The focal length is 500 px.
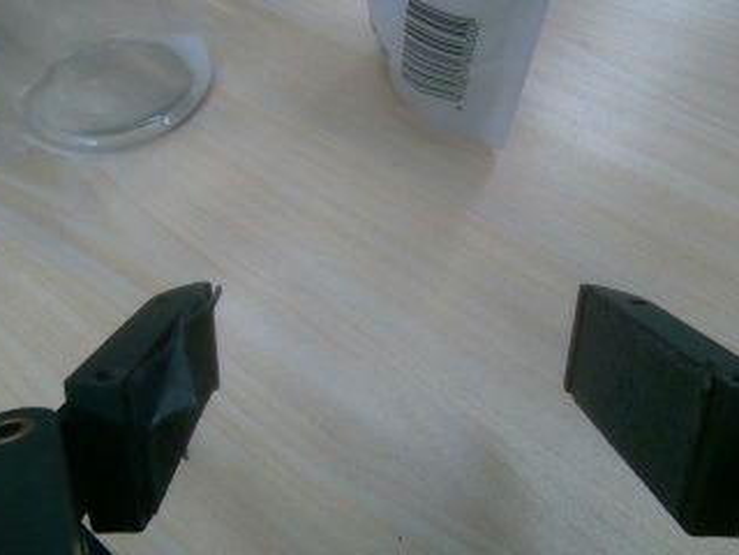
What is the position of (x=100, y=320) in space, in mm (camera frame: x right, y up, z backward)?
(-80, -13, -146)

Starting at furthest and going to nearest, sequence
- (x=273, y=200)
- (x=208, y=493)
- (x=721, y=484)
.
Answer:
(x=273, y=200)
(x=208, y=493)
(x=721, y=484)

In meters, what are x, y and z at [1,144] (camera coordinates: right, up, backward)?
(-0.142, 0.051, -0.185)

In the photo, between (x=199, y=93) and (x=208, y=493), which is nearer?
(x=208, y=493)

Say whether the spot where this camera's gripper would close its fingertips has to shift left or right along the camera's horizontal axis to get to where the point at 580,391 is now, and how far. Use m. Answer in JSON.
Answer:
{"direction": "right", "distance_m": 0.039}

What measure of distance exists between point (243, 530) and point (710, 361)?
0.333 ft

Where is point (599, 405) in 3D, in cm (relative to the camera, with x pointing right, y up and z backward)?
(4.2, -2.4, -9.5)

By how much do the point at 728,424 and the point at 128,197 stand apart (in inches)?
6.87

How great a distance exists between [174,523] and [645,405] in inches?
4.10

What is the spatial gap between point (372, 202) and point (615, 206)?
84 mm

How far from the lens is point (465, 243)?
0.165 metres

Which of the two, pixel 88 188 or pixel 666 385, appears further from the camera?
pixel 88 188

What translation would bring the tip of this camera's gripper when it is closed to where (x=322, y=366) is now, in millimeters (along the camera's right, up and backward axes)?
(-17, -18, -28)

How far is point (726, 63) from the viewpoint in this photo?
221mm

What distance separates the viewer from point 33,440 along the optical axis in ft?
0.184

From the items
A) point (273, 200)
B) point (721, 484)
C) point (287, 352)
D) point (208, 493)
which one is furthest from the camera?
point (273, 200)

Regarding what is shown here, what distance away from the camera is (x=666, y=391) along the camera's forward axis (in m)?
0.077

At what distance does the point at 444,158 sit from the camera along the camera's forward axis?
186 millimetres

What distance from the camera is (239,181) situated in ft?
0.581

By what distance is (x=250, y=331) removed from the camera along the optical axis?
14.5cm

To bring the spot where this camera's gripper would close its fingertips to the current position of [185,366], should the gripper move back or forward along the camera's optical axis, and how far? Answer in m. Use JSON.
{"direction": "back", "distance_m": 0.034}

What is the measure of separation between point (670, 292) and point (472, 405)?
7.6cm

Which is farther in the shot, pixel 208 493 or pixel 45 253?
pixel 45 253

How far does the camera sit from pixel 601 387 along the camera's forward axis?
0.094 metres

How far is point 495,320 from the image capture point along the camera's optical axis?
15.1cm

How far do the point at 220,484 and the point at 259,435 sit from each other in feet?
0.048

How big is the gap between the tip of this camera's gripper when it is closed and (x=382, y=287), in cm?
4.2
